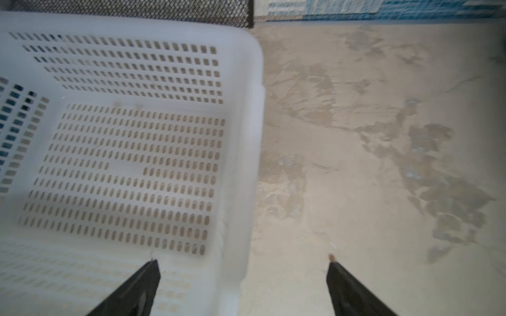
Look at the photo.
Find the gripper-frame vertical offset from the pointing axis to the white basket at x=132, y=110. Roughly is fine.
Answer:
Seen from the wrist camera, the white basket sits off the gripper axis vertically, at 21 mm up.
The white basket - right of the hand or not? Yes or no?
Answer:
no
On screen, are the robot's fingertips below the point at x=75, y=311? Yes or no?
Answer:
No.
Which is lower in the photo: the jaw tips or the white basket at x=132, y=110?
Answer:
In the photo, the jaw tips appear lower than the white basket at x=132, y=110.
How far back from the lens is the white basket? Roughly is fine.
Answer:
Looking through the camera, the white basket is about 268 mm away.
